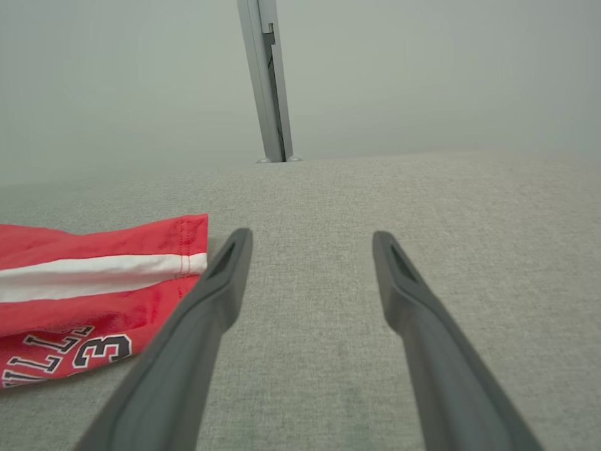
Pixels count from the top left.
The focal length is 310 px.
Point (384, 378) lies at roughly 0.15 metres from the camera.
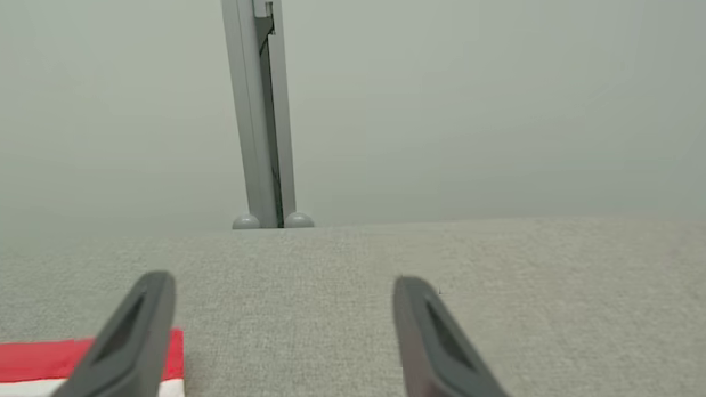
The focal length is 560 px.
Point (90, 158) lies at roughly 0.70 metres from the camera.
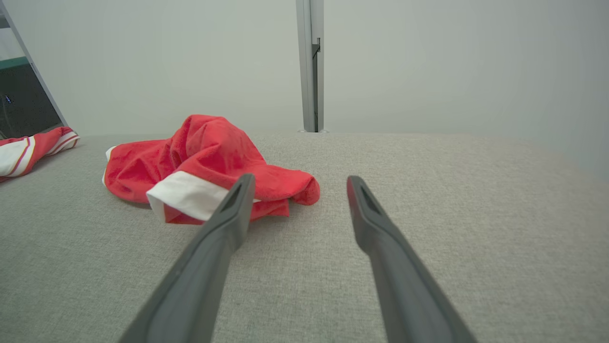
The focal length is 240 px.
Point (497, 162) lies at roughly 0.31 metres from the camera.
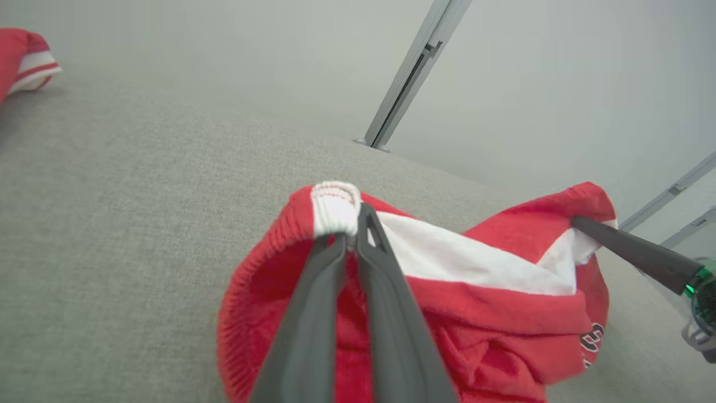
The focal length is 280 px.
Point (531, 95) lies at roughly 0.65 metres from the camera.
